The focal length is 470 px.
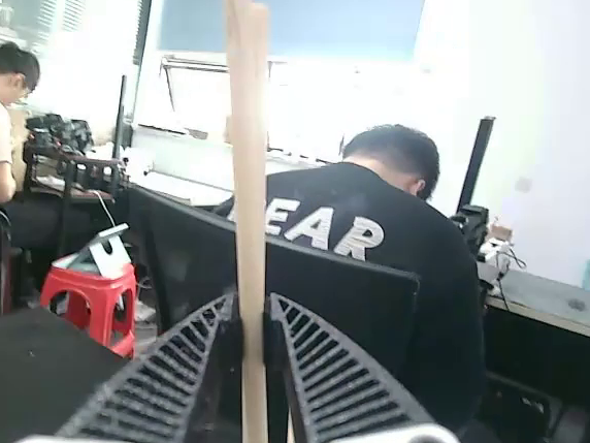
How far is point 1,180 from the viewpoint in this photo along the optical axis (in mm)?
1470

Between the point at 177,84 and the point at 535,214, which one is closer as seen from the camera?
the point at 535,214

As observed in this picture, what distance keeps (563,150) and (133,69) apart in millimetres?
2578

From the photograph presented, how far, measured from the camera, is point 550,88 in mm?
1853

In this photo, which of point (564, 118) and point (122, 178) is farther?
point (122, 178)

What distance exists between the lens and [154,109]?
307.3 centimetres

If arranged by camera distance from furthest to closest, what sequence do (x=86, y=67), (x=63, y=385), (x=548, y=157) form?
(x=86, y=67)
(x=548, y=157)
(x=63, y=385)

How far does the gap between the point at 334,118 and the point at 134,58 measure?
1575 millimetres

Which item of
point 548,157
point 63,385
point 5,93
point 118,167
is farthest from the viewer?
point 118,167

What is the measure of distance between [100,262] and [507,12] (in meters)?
1.887

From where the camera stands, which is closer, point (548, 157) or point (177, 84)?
point (548, 157)

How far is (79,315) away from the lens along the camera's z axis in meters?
1.825

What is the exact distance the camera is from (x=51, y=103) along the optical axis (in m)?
2.825

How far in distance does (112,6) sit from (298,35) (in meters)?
1.366

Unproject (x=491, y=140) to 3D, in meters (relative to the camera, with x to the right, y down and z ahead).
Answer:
(0.805, -0.330, 1.953)

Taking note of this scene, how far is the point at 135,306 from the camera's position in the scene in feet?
6.396

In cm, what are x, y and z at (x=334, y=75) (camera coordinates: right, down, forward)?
(19.7, -72.2, 233.9)

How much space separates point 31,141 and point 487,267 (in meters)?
1.877

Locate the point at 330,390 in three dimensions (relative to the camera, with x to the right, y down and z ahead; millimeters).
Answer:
(7, 33, 92)

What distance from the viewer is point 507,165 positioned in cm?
191.6

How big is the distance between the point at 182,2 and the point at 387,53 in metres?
1.492

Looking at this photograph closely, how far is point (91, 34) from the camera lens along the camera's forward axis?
2.927m

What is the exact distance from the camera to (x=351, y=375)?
0.316 ft
